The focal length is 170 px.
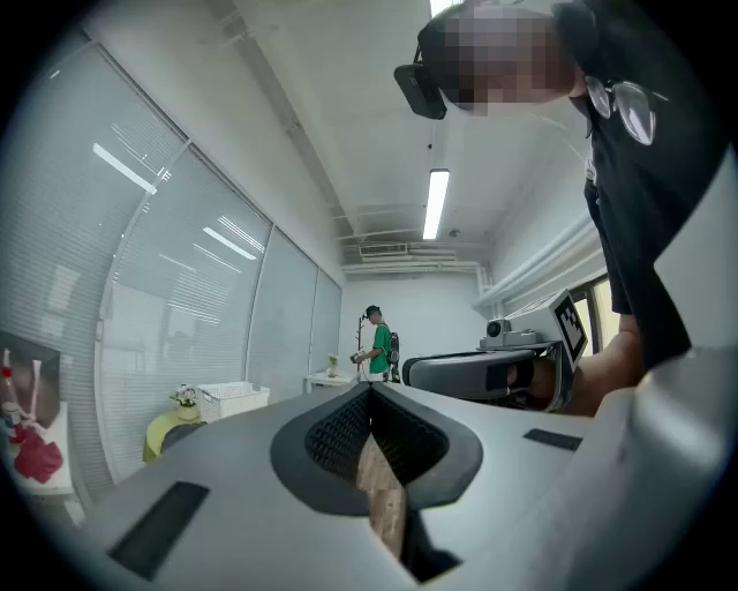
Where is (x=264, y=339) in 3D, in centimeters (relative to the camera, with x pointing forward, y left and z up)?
(150.3, 100.9, -41.1)

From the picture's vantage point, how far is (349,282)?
3.815 meters

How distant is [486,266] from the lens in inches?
126.54

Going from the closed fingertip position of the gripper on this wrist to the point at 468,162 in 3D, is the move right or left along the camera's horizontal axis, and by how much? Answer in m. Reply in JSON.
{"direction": "right", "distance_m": 1.275}

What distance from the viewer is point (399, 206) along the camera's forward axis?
2.704m

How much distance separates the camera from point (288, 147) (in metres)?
1.680

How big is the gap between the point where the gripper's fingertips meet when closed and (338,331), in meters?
3.377

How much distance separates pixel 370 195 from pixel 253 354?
8.738ft

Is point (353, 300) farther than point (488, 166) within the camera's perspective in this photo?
Yes

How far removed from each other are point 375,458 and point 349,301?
9.093ft

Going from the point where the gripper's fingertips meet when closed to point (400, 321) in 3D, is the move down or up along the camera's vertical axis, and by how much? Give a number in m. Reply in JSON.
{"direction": "down", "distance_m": 0.428}

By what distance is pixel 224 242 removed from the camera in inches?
42.69

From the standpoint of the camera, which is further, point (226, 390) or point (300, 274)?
point (300, 274)

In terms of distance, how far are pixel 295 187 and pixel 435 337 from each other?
3.401 m

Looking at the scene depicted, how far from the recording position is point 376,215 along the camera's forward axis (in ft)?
9.691

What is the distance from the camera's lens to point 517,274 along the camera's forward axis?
1859 millimetres

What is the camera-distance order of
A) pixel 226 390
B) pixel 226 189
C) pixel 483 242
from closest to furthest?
1. pixel 226 390
2. pixel 226 189
3. pixel 483 242

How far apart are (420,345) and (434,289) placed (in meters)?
1.227

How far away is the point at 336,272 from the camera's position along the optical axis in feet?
10.860

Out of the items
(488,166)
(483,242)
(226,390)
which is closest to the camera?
(226,390)

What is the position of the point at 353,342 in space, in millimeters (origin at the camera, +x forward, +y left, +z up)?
(3328, 315, -880)

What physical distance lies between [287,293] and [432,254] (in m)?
2.730

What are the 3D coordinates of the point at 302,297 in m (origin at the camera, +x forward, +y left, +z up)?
(2.200, 0.879, 0.001)

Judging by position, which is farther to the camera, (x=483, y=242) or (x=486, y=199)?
(x=483, y=242)

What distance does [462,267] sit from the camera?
10.395 ft

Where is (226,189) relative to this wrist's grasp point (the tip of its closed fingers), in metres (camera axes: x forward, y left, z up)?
(0.918, 1.154, 0.917)

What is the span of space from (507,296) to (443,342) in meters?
1.441
